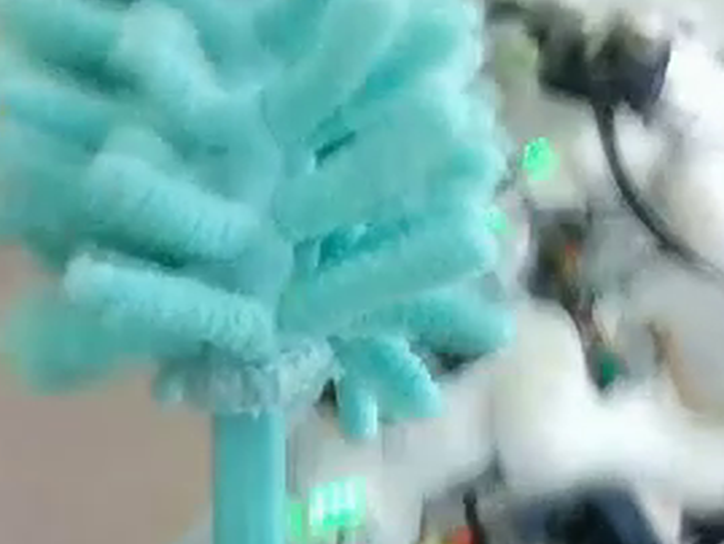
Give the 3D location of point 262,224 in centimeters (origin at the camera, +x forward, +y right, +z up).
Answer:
(11.8, -1.2, 0.6)

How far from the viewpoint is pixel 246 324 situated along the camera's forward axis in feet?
0.382

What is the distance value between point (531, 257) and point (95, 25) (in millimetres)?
2338

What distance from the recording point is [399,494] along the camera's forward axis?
1.209 m

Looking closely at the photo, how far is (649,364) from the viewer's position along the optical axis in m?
2.845

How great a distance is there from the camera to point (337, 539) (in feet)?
4.002

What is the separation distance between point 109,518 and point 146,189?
0.739 metres

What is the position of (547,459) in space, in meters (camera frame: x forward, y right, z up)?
(1.064, 0.209, -0.203)

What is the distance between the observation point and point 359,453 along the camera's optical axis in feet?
3.972

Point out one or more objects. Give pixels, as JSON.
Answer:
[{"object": "fluffy teal duster", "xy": [224, 74]}]

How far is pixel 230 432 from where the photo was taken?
12.5 centimetres

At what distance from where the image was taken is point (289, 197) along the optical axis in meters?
0.119

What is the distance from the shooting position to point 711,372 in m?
3.356

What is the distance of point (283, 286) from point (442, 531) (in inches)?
49.88
